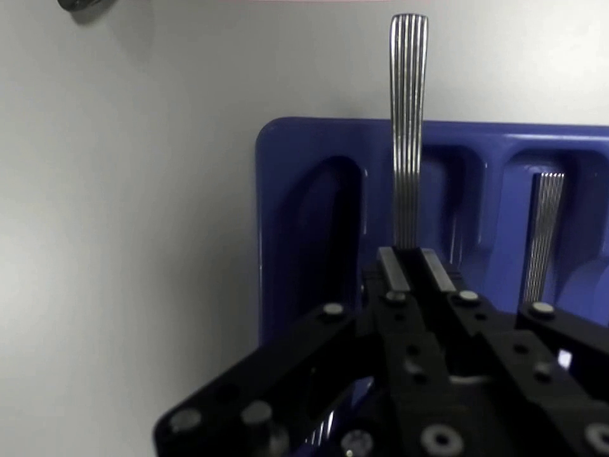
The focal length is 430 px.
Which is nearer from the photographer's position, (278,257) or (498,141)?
(498,141)

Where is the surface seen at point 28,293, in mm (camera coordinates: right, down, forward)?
(-238, 56, 387)

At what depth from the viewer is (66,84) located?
33.9 centimetres

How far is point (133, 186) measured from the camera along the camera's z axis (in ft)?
1.129

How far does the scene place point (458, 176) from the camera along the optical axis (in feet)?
0.930

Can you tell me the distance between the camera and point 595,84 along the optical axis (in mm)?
261

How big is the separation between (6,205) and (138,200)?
0.121 m

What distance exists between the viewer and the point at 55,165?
35.5cm

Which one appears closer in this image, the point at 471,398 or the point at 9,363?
the point at 471,398

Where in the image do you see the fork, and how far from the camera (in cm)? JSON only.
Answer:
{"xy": [407, 130], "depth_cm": 16.1}

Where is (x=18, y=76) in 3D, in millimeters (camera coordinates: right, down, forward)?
(-221, -118, 347)

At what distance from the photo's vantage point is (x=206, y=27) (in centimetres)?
30.7

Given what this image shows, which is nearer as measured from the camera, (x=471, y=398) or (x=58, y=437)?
(x=471, y=398)

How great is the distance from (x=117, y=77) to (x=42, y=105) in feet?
0.229

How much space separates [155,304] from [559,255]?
307 mm

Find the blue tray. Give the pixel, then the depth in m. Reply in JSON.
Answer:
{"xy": [330, 136], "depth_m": 0.260}

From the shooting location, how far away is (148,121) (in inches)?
12.98

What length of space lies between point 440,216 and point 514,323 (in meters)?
0.185

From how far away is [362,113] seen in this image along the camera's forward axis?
0.969 feet
